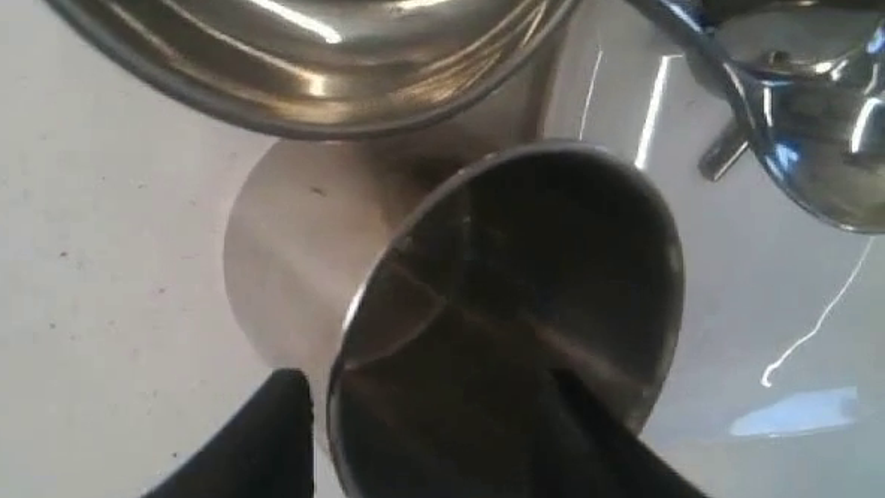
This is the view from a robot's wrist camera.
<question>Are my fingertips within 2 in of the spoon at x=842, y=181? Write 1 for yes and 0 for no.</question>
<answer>0</answer>
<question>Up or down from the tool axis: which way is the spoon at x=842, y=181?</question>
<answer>up</answer>
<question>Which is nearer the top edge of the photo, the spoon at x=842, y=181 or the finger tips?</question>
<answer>the spoon at x=842, y=181</answer>
